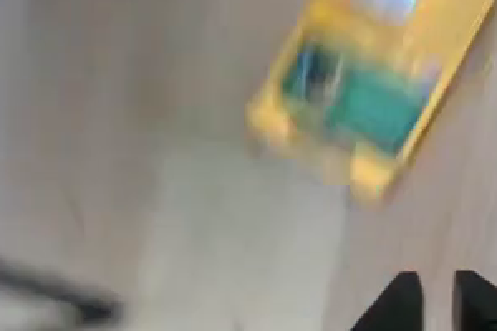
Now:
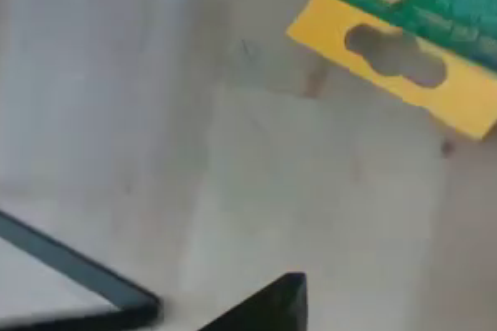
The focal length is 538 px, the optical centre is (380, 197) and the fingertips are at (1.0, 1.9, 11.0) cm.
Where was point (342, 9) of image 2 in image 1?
[286, 115]
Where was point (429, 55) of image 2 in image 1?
[341, 148]
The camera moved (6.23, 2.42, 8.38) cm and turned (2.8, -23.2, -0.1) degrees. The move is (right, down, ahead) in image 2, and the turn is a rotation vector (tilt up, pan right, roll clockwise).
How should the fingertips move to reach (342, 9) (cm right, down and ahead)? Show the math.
In image 1: (286, 115)
Lens distortion: small
Without the rotation = (286, 115) rotated by (-2.8, 23.2, 0.1) degrees = (507, 141)
Parallax in x = 507 - 342 = 165 px
Pixels from centre = 507 - 380 = 127 px
Depth = (focal length * move right - pixels from centre * move ahead) / parallax = (538 * 6.23 - 127 * 8.38) / 165 = (3351.74 - 1064.26) / 165 = 2287.48 / 165 = 13.9 cm
Right of the camera = (x - centre x) * depth / focal length = (342 - 380) * 13.9 / 538 = -1.0 cm
Down from the camera = (y - centre y) * depth / focal length = (9 - 197) * 13.9 / 538 = -4.9 cm
Offset = (right, down, depth) - fingertips = (-1.0, -4.9, 13.9) - (1.0, 1.9, 11.0) = (-2.0, -6.8, 2.9) cm
Between the fingers? no
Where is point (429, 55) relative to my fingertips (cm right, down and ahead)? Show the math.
In image 1: (341, 148)
Lens distortion: small
Without the rotation = (341, 148) rotated by (-2.8, 23.2, 0.1) degrees = (566, 173)
Parallax in x = 566 - 429 = 137 px
Pixels from centre = 566 - 380 = 186 px
Depth = (focal length * move right - pixels from centre * move ahead) / parallax = (538 * 6.23 - 186 * 8.38) / 137 = (3351.74 - 1558.68) / 137 = 1793.06 / 137 = 13.1 cm
Right of the camera = (x - centre x) * depth / focal length = (429 - 380) * 13.1 / 538 = 1.2 cm
Down from the camera = (y - centre y) * depth / focal length = (55 - 197) * 13.1 / 538 = -3.5 cm
Offset = (right, down, depth) - fingertips = (1.2, -3.5, 13.1) - (1.0, 1.9, 11.0) = (0.2, -5.4, 2.1) cm
Between the fingers? no
